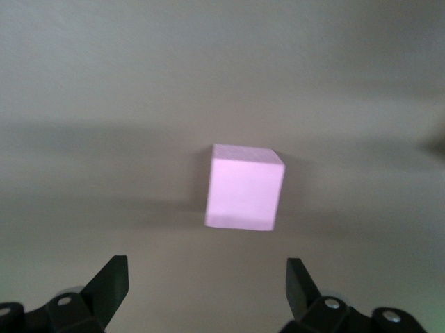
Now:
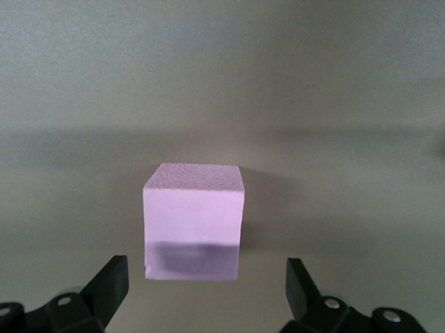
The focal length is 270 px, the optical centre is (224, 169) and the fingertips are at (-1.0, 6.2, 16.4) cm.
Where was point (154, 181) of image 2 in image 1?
[218, 154]
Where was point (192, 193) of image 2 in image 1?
[247, 164]
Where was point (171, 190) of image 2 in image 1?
[232, 161]
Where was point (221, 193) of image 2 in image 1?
[268, 166]
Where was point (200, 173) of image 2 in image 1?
[247, 151]
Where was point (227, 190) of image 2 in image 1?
[272, 164]
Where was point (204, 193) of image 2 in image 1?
[256, 165]
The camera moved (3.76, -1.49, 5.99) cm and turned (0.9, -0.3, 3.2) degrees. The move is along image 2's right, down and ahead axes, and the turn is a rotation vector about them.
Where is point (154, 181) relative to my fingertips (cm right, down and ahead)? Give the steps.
Same point in image 1: (218, 154)
Lens distortion: small
With the camera's turn undone = (218, 154) rotated by (-0.9, 0.3, -3.2) degrees = (219, 159)
Shift in x = 219 − 154 = 65 px
Pixels from centre = 219 − 224 = -5 px
Depth = (focal length × move right − pixels from centre × move ahead) / shift = (270 × 3.76 − (-5) × 5.99) / 65 = (1015.2 − (-29.95)) / 65 = 1045.15 / 65 = 16.1 cm
Right of the camera = (x − centre x) × depth / focal length = (154 − 224) × 16.1 / 270 = -4.2 cm
Down from the camera = (y − centre y) × depth / focal length = (181 − 169) × 16.1 / 270 = 0.7 cm
From the fingertips = (right, down, depth) − fingertips = (-4.2, 0.7, 16.1) − (-1.0, 6.2, 16.4) = (-3.2, -5.5, -0.3) cm
Between the fingers? no
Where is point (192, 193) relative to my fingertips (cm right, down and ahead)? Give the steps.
Same point in image 1: (247, 164)
Lens distortion: small
With the camera's turn undone = (247, 164) rotated by (-0.9, 0.3, -3.2) degrees = (248, 167)
Shift in x = 248 − 192 = 56 px
Pixels from centre = 248 − 224 = 24 px
Depth = (focal length × move right − pixels from centre × move ahead) / shift = (270 × 3.76 − 24 × 5.99) / 56 = (1015.2 − 143.76) / 56 = 871.44 / 56 = 15.6 cm
Right of the camera = (x − centre x) × depth / focal length = (192 − 224) × 15.6 / 270 = -1.8 cm
Down from the camera = (y − centre y) × depth / focal length = (193 − 169) × 15.6 / 270 = 1.4 cm
From the fingertips = (right, down, depth) − fingertips = (-1.8, 1.4, 15.6) − (-1.0, 6.2, 16.4) = (-0.8, -4.8, -0.8) cm
Between the fingers? no
